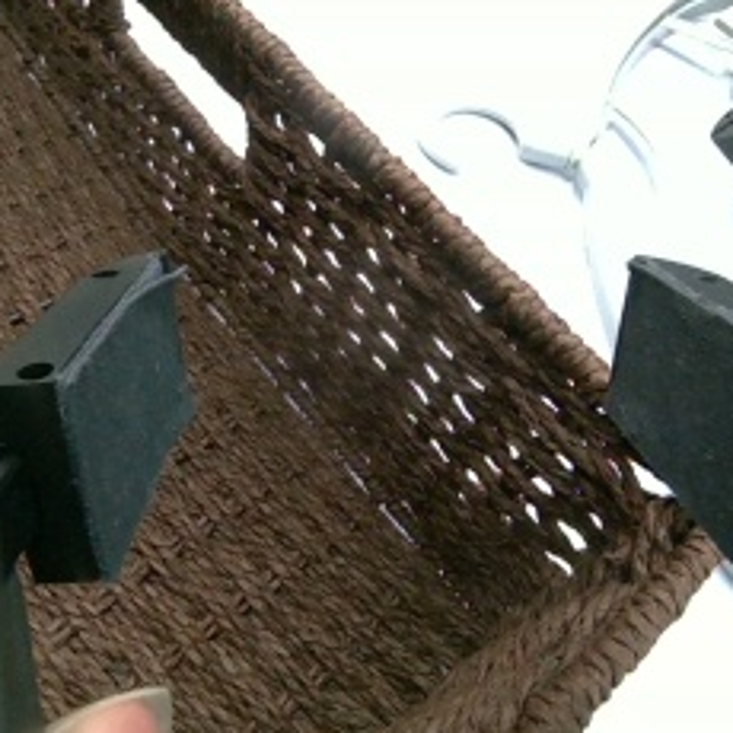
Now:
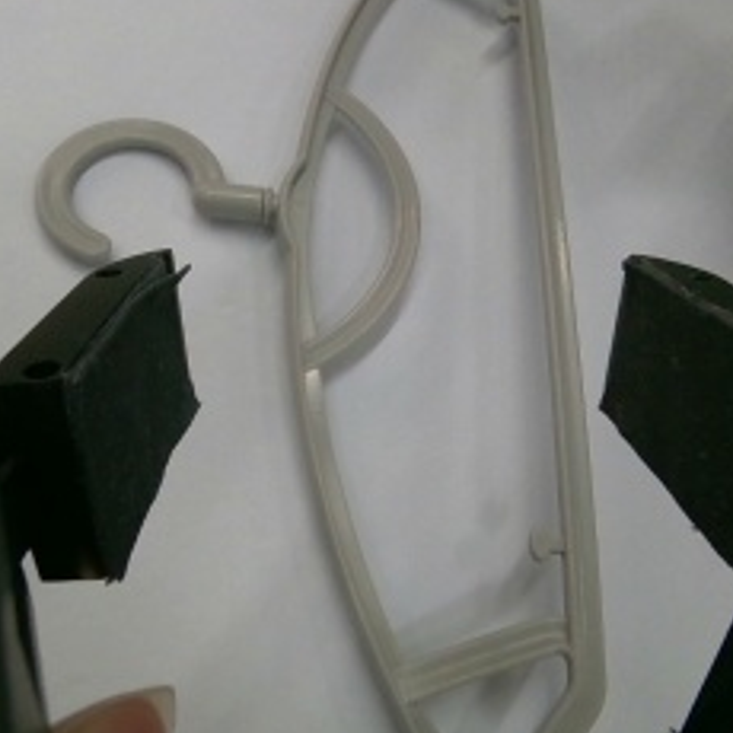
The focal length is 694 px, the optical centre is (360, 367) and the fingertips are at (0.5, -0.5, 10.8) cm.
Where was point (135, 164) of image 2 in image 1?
[483, 123]
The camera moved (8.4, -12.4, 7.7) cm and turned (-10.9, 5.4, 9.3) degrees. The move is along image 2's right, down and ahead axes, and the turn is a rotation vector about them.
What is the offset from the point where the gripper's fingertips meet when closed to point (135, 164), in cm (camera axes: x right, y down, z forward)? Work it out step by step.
Match in image 1: (483, 123)
Lens distortion: small
Corrected for the turn = (483, 123) rotated by (10.9, -5.4, -9.3) degrees = (369, -47)
Shift in x = 369 - 135 = 234 px
Pixels from centre = 369 - 360 = 9 px
Depth = (focal length * move right - pixels from centre * move ahead) / shift = (694 * 8.4 - 9 * 7.7) / 234 = (5829.6 - 69.3) / 234 = 5760.3 / 234 = 24.6 cm
Right of the camera = (x - centre x) * depth / focal length = (135 - 360) * 24.6 / 694 = -8.0 cm
Down from the camera = (y - centre y) * depth / focal length = (164 - 367) * 24.6 / 694 = -7.2 cm
Offset = (right, down, depth) - fingertips = (-8.0, -7.2, 24.6) - (0.5, -0.5, 10.8) = (-8.5, -6.7, 13.8) cm
Would closing now pinch that exact spot? no
